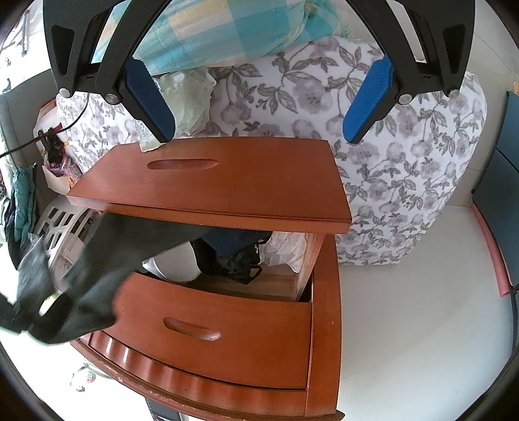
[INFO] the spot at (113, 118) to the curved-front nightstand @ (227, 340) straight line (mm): 559
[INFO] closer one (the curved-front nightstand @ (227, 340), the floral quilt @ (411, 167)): curved-front nightstand
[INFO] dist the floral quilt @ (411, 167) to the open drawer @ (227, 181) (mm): 450
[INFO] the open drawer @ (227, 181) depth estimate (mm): 198
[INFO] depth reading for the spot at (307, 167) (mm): 209
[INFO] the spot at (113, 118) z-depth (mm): 387
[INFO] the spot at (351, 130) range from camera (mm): 100
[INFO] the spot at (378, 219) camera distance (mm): 512
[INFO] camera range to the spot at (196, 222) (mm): 175
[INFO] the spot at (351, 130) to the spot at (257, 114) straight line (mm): 300
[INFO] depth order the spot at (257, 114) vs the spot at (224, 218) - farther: spot at (257, 114)
